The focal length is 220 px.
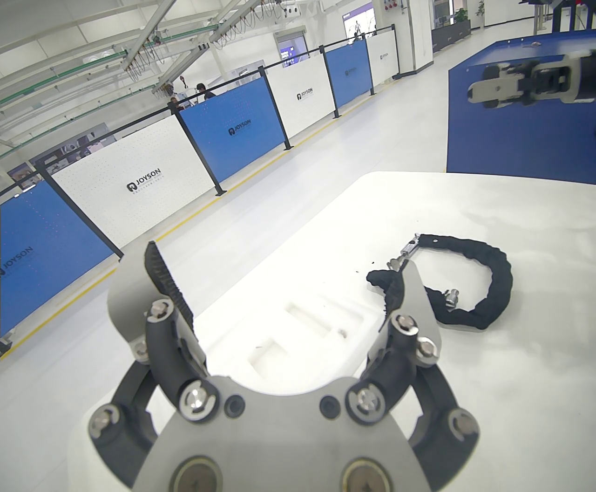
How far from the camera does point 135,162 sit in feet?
7.376

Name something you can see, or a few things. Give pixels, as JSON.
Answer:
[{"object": "key", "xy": [396, 263]}, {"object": "chain", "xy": [501, 281]}]

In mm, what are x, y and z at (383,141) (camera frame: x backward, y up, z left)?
(-2558, 1266, -1149)

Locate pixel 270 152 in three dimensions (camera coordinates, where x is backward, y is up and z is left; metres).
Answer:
(-3.754, 1.653, 0.254)

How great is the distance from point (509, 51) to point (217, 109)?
9.535 ft

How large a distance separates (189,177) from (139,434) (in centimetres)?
297.4

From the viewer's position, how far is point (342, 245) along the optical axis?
50.6 centimetres

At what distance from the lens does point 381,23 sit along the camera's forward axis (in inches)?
180.56

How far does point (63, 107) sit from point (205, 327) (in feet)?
19.712

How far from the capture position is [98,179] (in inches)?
81.34

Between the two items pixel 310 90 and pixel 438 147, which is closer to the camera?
pixel 438 147

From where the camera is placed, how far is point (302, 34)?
5.439 metres

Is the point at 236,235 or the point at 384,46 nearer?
the point at 236,235

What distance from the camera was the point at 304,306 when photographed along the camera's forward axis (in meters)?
0.368

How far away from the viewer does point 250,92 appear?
2.998 metres

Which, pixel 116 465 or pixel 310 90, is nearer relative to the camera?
pixel 116 465

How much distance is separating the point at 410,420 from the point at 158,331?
291 millimetres

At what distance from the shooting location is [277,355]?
31.9 cm
